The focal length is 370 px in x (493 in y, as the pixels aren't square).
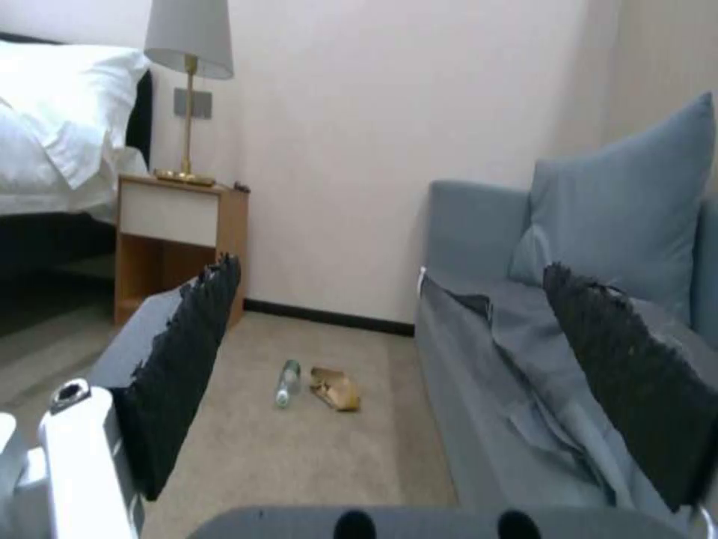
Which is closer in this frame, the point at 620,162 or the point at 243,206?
the point at 620,162

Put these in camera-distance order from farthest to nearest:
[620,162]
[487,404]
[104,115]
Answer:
1. [104,115]
2. [620,162]
3. [487,404]

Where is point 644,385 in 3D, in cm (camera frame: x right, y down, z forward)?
(6.4, 2.0, 8.2)

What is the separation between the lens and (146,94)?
1680 mm

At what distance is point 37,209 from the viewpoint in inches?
41.51

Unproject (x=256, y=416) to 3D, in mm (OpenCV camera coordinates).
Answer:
(-285, 313, 1007)

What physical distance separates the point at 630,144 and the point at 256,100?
1476 mm

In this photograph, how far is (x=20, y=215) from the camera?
1.053m

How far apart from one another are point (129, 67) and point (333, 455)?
153.4 cm

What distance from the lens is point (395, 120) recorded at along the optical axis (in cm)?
170.9

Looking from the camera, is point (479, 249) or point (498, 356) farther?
point (479, 249)

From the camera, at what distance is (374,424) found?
3.473 ft

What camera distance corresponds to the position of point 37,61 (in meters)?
1.479

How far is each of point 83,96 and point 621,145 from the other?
1938 mm

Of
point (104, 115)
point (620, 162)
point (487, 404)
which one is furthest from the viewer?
point (104, 115)

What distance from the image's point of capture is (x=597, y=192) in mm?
1187

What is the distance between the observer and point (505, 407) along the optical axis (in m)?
0.507

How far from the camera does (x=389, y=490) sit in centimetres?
82.7

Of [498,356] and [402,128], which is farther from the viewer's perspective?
[402,128]

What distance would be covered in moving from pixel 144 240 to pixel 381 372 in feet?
3.433

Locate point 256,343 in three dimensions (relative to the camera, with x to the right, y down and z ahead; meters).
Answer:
(-0.411, 0.234, 1.458)

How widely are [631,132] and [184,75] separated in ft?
6.363

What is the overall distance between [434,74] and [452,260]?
65.0cm
